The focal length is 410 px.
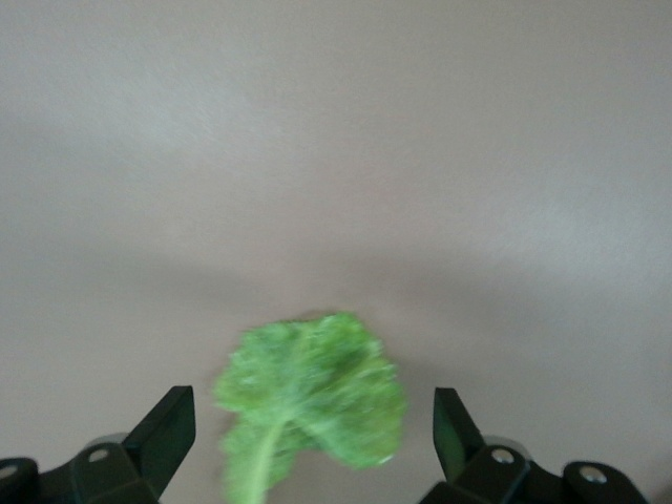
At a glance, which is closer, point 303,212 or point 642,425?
point 303,212

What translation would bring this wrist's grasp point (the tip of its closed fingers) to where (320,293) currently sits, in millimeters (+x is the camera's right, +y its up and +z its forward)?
(-3, 36, 126)

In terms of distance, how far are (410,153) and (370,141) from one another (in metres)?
0.029

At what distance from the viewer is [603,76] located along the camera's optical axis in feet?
0.901

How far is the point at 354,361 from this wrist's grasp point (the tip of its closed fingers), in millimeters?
118

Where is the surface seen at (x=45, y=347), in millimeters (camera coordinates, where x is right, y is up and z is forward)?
(-211, -65, 290)

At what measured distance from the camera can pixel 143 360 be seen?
0.293 m

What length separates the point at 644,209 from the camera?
288 millimetres

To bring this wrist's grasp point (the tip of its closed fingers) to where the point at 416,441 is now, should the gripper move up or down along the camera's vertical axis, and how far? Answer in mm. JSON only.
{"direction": "down", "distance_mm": 79}

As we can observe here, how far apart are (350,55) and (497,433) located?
294 mm

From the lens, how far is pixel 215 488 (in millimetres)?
310

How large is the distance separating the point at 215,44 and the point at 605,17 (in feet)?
0.850

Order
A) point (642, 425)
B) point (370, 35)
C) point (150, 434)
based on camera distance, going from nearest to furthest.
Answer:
point (150, 434) → point (370, 35) → point (642, 425)

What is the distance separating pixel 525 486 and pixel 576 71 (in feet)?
0.913

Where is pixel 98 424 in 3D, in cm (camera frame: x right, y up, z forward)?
(-17.9, -12.5, 29.9)

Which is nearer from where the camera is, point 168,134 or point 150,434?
point 150,434

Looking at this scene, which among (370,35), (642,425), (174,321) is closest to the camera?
(370,35)

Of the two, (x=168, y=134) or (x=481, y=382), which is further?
(x=481, y=382)

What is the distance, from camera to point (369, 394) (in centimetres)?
27.6

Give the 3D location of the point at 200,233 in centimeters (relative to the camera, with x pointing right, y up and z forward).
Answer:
(-9.7, 1.6, 28.2)

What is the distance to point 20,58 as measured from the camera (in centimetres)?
26.2

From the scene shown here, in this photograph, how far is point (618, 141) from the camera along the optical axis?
0.281 metres

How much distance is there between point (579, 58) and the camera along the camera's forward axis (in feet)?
0.894

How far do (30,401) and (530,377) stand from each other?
370mm

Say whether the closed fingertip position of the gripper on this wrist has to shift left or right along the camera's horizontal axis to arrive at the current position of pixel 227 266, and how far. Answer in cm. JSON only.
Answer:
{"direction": "left", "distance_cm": 6.8}

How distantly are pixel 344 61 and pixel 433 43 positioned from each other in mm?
60

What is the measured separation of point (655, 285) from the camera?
11.66 inches
